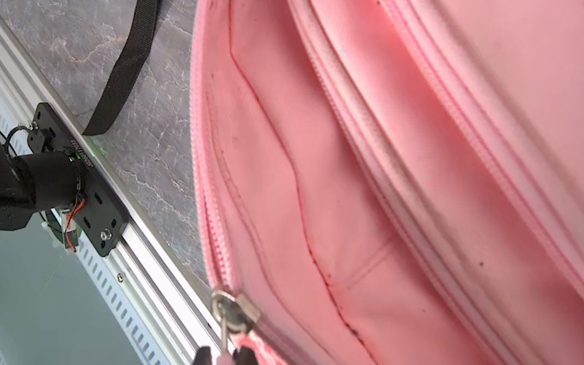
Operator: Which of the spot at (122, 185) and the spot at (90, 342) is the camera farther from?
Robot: The spot at (90, 342), by depth.
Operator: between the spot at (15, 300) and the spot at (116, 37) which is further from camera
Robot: I think the spot at (15, 300).
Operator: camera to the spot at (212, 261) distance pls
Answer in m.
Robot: 0.112 m from the camera.
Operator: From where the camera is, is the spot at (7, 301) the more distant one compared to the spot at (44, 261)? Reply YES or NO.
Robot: YES.
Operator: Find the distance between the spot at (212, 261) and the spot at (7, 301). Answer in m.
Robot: Somewhere around 0.652 m.
